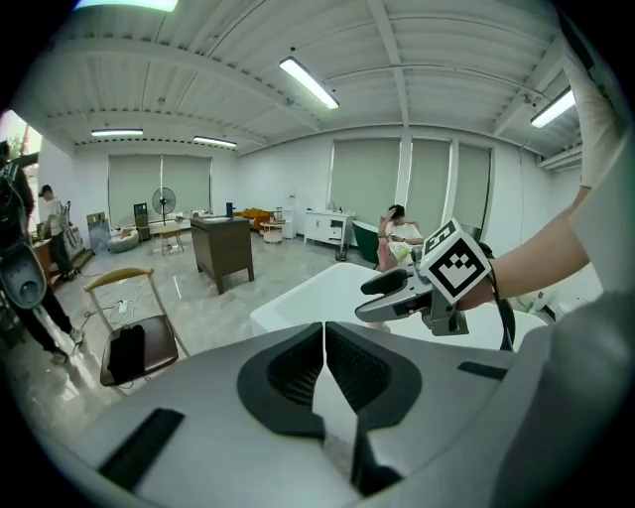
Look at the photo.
1. Is the camera more than 4 m away from the point at column 308, row 230? Answer yes or no.
no
2. From where this photo was taken, how far away is the point at column 232, row 328? (in metres) Tell me briefly.
That's 1.04 m.
3. Tell me how far into the scene the point at column 378, row 212 sits, measured from the camera. (in metres) Tell me briefly.
Its depth is about 3.08 m.
4. I need to know which of the point at column 185, row 190 and the point at column 356, row 144 is farther from the camera. Tell me briefly.
I'd go with the point at column 185, row 190.
5. Estimate the distance from the camera to the point at column 263, row 296. (in metres) Tell me briefly.
Maybe 1.51 m.
6. the depth at the point at column 254, row 253? (in metres) Tell me briefly.
Roughly 2.66 m from the viewpoint.
7. What distance is there between the point at column 308, row 230 and the point at column 356, row 144? (in metres) Tell me briefly.
I get 2.28 m.
8. In the actual world, the point at column 185, row 190 is how far from the point at column 254, row 253? (in metres) Tell me briefly.
roughly 3.77 m
